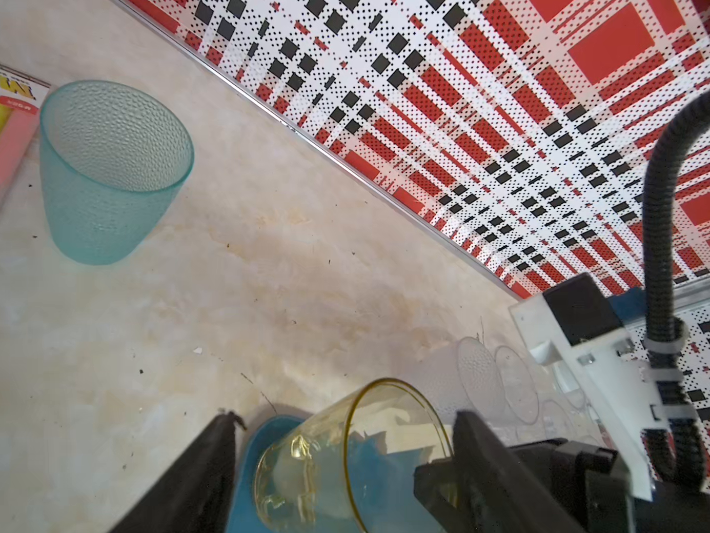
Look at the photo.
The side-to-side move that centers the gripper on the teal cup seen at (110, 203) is 13.4 cm to the left.
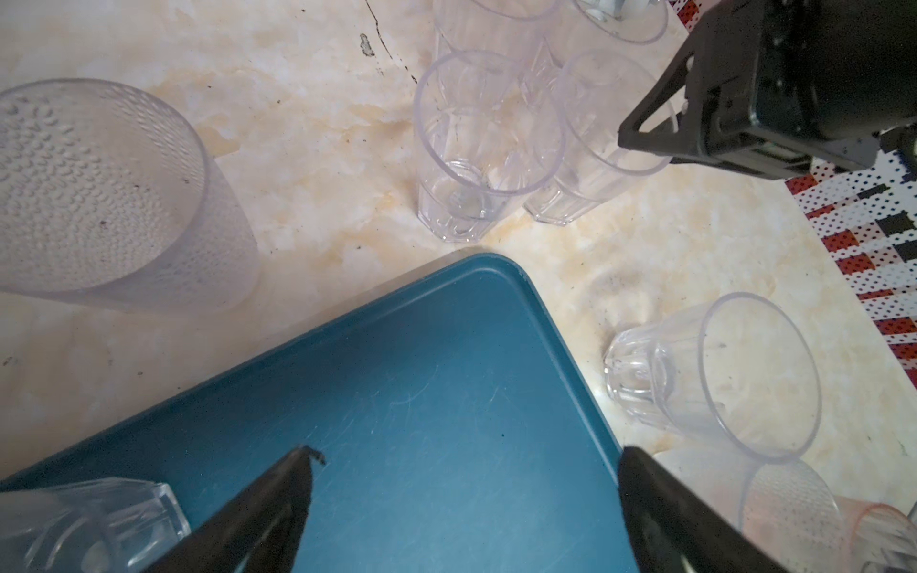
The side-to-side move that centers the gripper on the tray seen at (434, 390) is 1.9 cm to the left.
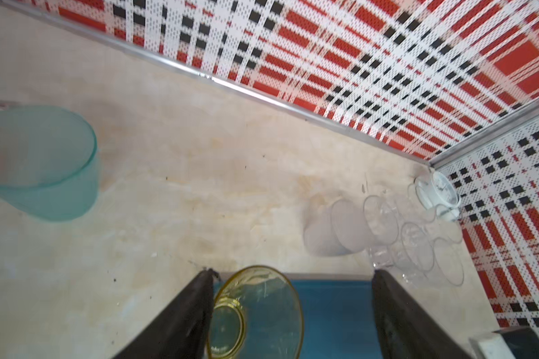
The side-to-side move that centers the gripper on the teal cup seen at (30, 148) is 22.1 cm to the left.
